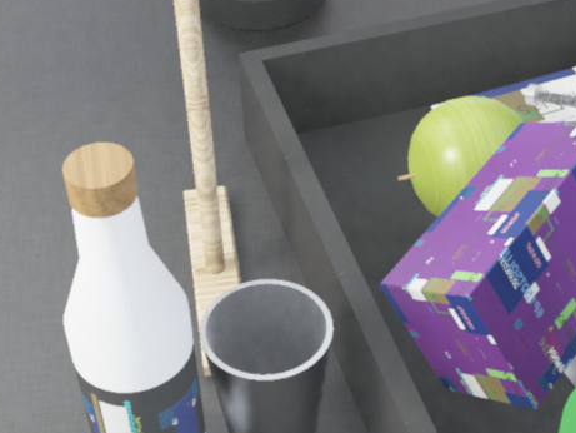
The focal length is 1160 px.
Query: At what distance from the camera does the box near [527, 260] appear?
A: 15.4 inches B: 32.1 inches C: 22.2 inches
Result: C
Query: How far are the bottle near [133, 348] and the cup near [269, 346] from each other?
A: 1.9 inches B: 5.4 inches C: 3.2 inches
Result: B
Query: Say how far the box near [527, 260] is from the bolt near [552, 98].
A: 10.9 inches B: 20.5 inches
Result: A
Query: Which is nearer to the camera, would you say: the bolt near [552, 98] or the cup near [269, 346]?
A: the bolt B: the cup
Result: B
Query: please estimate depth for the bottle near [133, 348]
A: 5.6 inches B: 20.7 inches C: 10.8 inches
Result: B
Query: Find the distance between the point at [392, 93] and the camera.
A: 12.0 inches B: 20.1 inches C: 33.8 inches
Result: C
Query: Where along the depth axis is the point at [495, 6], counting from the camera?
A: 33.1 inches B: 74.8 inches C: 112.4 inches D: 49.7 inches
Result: A
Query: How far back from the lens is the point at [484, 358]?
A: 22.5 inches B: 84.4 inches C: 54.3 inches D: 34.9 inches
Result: A
